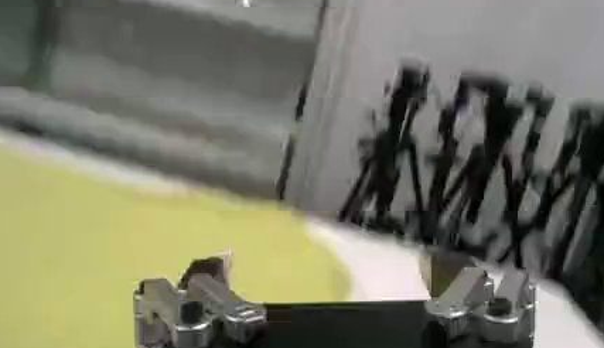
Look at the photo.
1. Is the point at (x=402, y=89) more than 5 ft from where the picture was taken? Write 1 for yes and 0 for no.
0
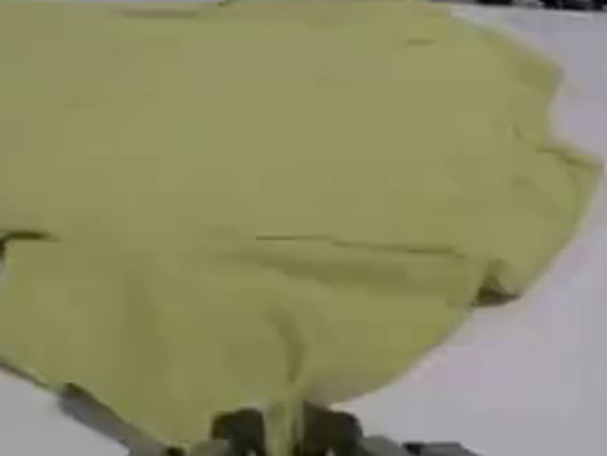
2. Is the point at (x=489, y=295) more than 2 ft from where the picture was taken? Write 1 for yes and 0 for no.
0
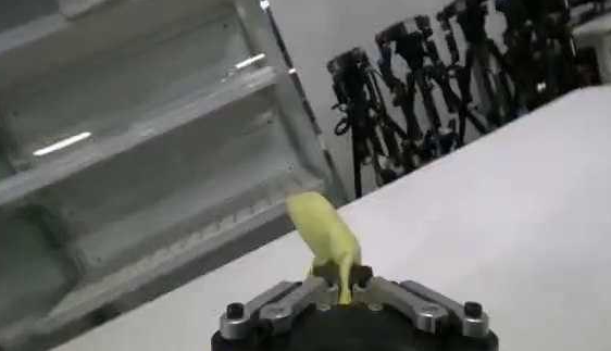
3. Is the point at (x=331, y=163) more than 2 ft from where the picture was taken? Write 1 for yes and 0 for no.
1
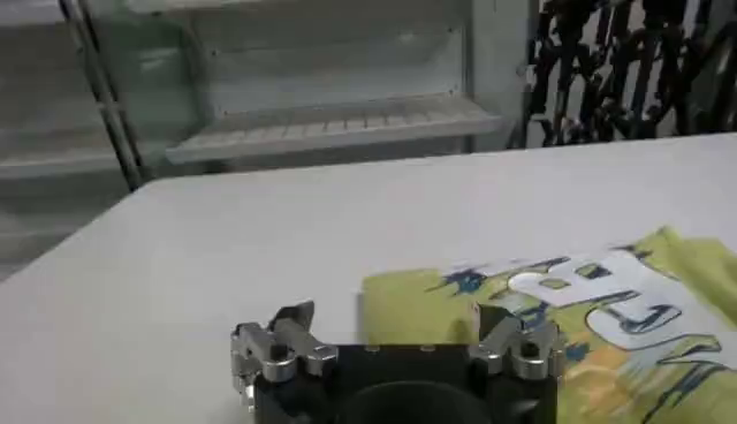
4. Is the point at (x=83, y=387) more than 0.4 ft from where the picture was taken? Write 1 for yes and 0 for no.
1
